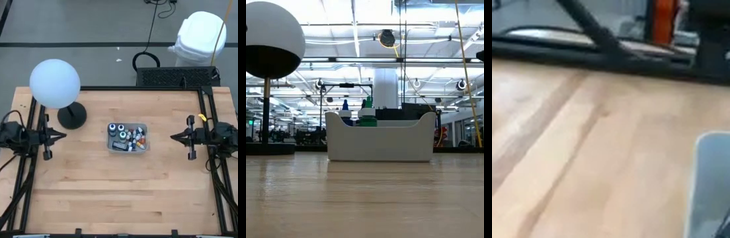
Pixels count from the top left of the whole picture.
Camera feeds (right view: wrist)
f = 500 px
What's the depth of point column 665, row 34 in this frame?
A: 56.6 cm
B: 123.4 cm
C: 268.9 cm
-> C
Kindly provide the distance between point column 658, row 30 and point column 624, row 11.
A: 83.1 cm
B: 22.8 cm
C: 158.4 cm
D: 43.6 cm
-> B
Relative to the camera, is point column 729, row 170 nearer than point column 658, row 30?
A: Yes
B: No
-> A
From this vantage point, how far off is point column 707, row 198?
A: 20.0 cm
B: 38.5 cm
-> B
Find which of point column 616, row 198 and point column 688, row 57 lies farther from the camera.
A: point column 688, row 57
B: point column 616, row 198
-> A
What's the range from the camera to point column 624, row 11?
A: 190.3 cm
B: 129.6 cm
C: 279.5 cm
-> C
